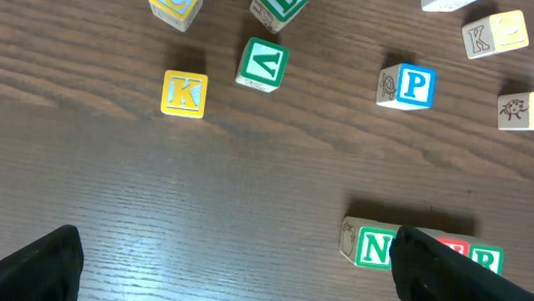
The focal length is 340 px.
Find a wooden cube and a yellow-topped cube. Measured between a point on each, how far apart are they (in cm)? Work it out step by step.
Wooden cube: at (493, 35), depth ≈ 26.9 cm
Yellow-topped cube: at (185, 85), depth ≈ 24.1 cm
Offset in the image plane ≈ 24.3 cm
Depth offset = 26.9 - 24.1 = 2.8 cm
Straight-line distance = sqrt(offset in the image plane^2 + depth offset^2) = sqrt(24.3^2 + 2.8^2) = 24.5 cm
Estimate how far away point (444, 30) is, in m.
0.297
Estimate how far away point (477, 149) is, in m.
0.298
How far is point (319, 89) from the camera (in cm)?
28.3
